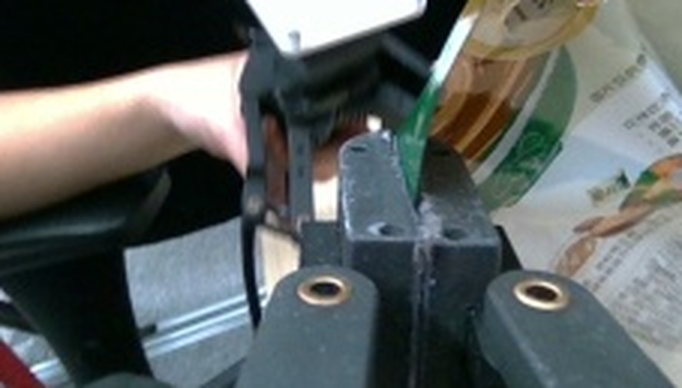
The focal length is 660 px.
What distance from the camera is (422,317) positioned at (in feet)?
0.264

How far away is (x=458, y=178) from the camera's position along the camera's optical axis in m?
0.094

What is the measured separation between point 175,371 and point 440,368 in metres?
1.304

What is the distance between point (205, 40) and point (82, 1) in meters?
0.209

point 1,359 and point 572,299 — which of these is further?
point 1,359

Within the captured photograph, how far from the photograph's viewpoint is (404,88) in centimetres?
30.7

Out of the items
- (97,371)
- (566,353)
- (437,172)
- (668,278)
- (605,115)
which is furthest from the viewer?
(97,371)

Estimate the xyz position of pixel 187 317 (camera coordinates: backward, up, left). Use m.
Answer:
(-1.363, -0.251, 0.315)

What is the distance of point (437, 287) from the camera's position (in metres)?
0.078

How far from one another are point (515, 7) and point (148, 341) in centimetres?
135.6

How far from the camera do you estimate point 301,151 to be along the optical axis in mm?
290

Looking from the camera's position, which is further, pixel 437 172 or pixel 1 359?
pixel 1 359

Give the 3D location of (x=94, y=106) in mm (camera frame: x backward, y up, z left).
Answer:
(-405, 55, 155)

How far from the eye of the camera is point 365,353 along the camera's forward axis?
6.3 centimetres

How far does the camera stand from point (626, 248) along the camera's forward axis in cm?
16.3

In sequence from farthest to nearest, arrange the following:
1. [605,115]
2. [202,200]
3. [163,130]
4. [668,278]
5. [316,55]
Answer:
[202,200]
[163,130]
[316,55]
[668,278]
[605,115]

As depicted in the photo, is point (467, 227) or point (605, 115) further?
point (605, 115)

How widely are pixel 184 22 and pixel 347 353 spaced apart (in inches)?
43.20

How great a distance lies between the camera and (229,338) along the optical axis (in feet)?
4.350

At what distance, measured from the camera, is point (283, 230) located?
0.290 meters

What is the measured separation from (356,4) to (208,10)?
888mm

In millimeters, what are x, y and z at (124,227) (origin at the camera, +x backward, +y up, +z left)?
(-437, -22, 145)

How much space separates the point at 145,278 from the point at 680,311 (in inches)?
56.03
